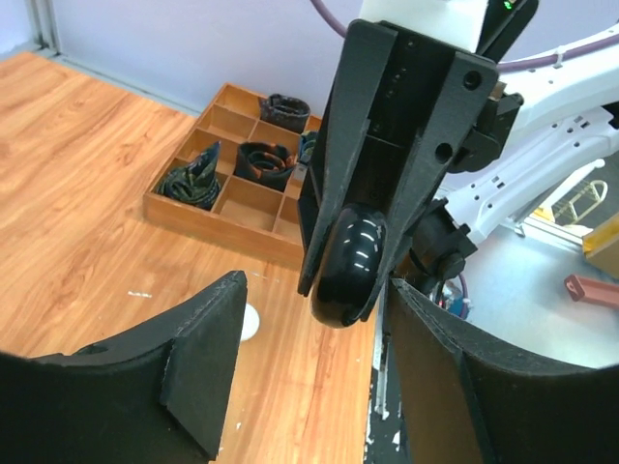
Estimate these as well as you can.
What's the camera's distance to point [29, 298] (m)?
0.398 metres.
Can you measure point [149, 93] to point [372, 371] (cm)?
68.0 centimetres.
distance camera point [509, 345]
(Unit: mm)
82 millimetres.
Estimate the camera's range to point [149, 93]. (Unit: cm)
76.1 centimetres.
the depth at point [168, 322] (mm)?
92 millimetres.
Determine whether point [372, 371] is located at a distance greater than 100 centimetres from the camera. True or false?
False.
